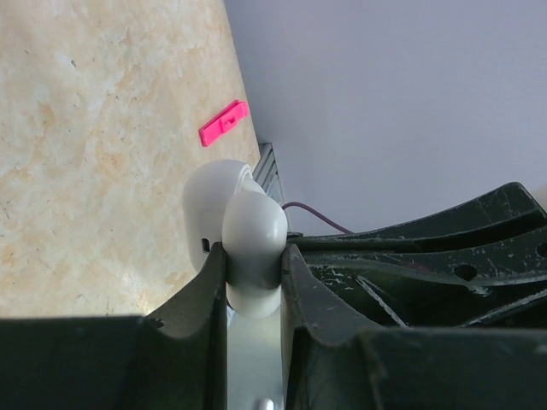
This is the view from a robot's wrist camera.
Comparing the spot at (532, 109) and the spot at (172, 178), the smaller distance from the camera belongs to the spot at (172, 178).
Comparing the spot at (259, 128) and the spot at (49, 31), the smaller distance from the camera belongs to the spot at (49, 31).
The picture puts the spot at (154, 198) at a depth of 42.0 cm.
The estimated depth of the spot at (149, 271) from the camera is 40.9 cm.
